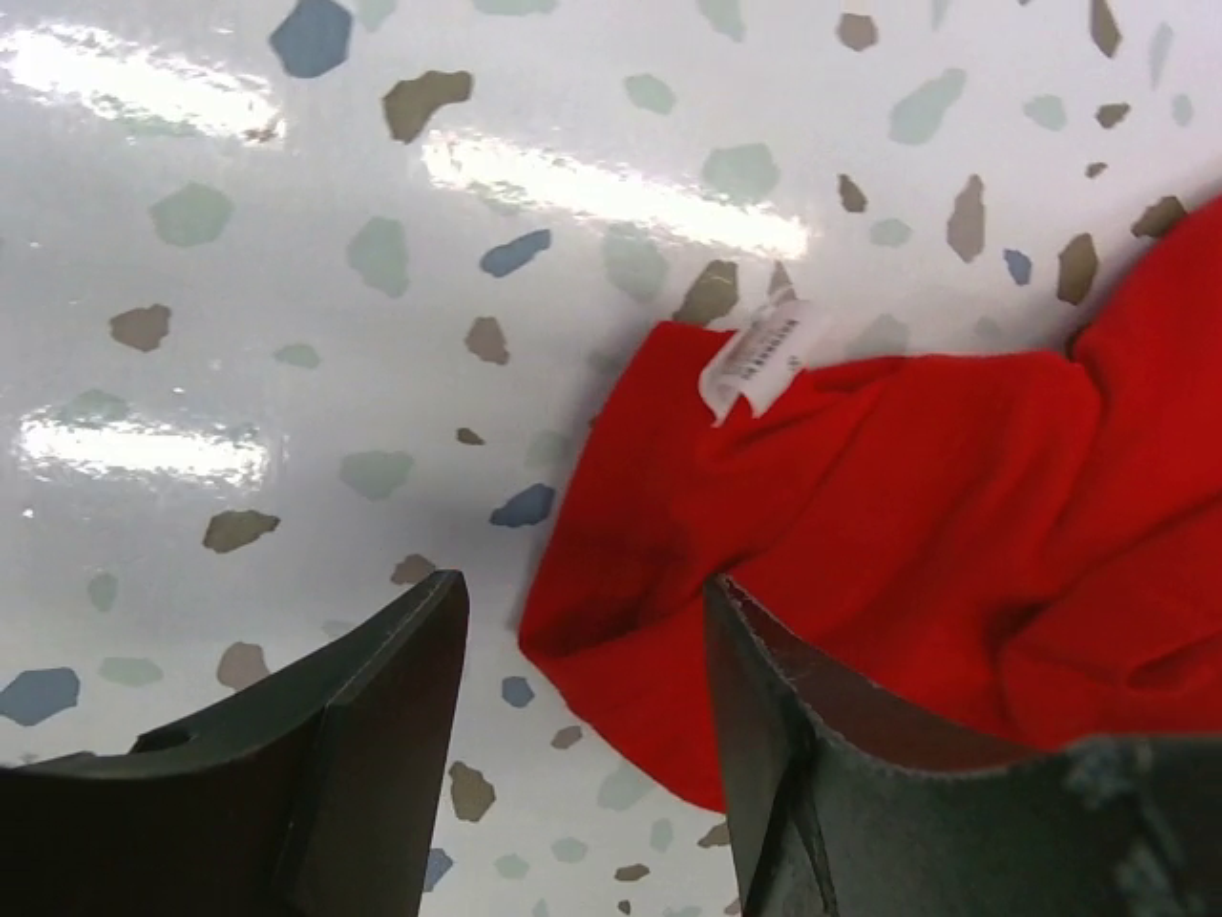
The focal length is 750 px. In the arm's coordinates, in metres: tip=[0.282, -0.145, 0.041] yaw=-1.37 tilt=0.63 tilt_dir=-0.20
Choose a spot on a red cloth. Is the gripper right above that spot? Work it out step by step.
Red cloth: at (990, 530)
Going straight down, the gripper lands at: (555, 542)
Offset right in the picture ≈ 0.084 m
Offset up in the picture ≈ 0.008 m
Picture right, in the arm's axes = (cos(yaw), sin(yaw)) = (cos(-1.37), sin(-1.37)) = (0.199, -0.980)
Picture up, in the arm's axes = (-sin(yaw), cos(yaw)) = (0.980, 0.199)
Move = offset right × picture right + offset up × picture up = 0.084 × (0.199, -0.980) + 0.008 × (0.980, 0.199) = (0.025, -0.081) m
Goal = tip + move = (0.282, -0.145) + (0.025, -0.081) = (0.307, -0.226) m
Distance to move = √(0.025² + (-0.081)²) = 0.085 m
Lined up (within 0.02 m)? 0.085 ≥ 0.02, so no
